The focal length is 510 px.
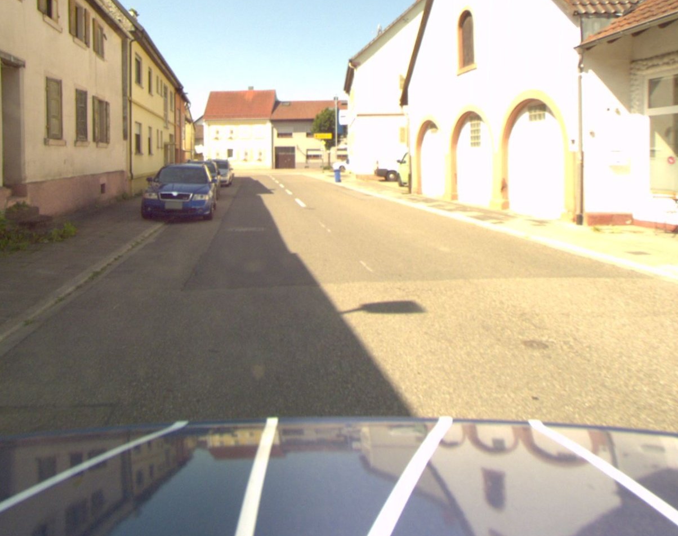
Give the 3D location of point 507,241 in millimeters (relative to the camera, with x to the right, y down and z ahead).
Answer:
(3291, -626, 10934)

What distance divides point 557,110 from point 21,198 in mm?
11917

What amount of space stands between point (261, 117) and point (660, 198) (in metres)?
63.2

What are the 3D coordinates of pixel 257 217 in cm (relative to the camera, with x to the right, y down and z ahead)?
(-238, -145, 1441)

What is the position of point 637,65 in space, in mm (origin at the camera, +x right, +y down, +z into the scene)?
(6214, -4314, 11044)

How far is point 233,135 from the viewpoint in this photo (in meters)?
69.5

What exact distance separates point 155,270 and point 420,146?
15.6 metres

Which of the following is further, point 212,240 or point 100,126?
point 100,126

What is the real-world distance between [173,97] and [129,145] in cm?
1552

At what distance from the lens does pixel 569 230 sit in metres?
12.0

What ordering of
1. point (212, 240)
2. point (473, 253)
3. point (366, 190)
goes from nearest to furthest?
point (473, 253) → point (212, 240) → point (366, 190)

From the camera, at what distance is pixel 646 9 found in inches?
422

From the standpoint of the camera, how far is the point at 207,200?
12362mm

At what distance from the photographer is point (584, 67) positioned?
11.1 meters

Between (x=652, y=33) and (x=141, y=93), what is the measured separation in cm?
1870

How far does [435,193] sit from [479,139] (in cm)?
403

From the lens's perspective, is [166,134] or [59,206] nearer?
[59,206]

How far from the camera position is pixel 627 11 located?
10.9 m

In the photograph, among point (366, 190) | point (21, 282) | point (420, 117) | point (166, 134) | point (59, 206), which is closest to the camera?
point (21, 282)

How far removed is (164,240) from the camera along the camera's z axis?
10453 millimetres

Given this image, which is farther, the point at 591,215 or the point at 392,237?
the point at 591,215

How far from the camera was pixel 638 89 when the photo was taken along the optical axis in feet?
36.4

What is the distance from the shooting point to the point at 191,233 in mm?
11491
